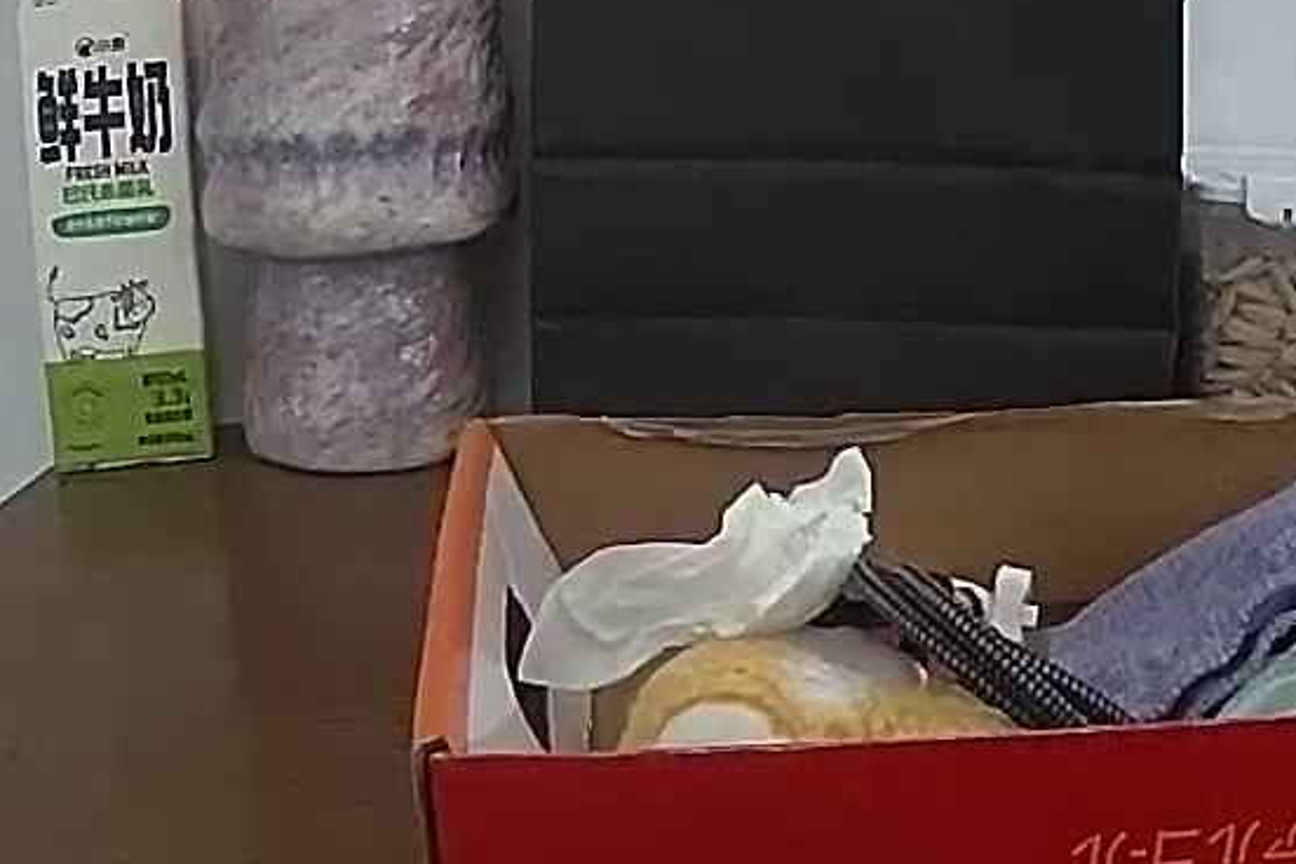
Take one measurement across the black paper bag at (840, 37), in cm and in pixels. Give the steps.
Real size ≈ 25.3 cm
Endpoints: (524, 41), (1184, 34)
Apparent size = √((1184 − 524)² + (41 − 34)²) = 660 px
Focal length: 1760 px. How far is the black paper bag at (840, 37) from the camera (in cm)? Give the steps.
Depth = focal length × real size / apparent size = 1760 × 25.3 / 660 = 67.5 cm
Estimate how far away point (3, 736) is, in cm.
46.7
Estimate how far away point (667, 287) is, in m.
0.679
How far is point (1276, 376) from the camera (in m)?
0.689
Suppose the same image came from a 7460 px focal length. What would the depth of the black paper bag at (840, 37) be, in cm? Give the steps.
Depth = focal length × real size / apparent size = 7460 × 25.3 / 660 = 286.0 cm
